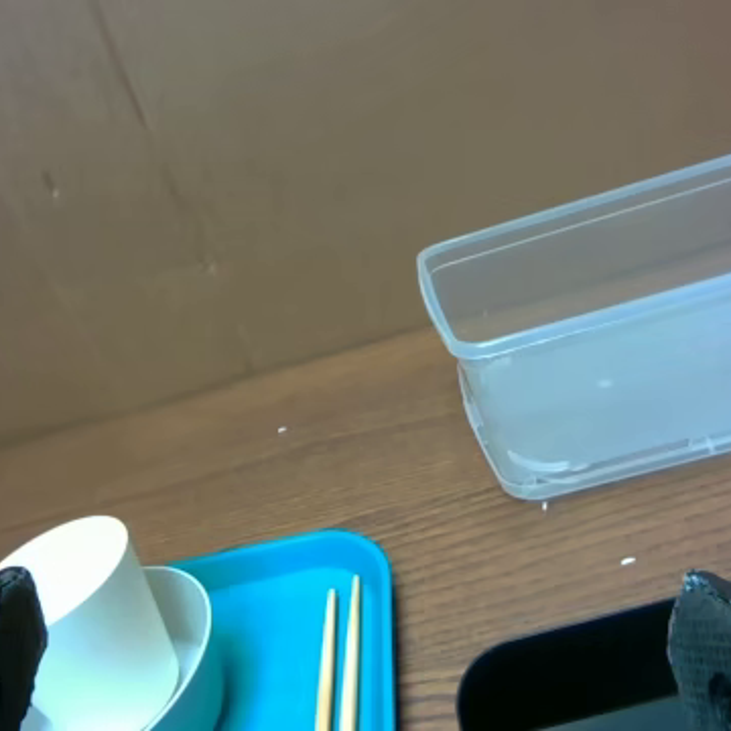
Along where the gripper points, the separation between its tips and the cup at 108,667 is 12.8 cm.
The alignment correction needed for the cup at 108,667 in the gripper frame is 10.5 cm left and 16.3 cm down.
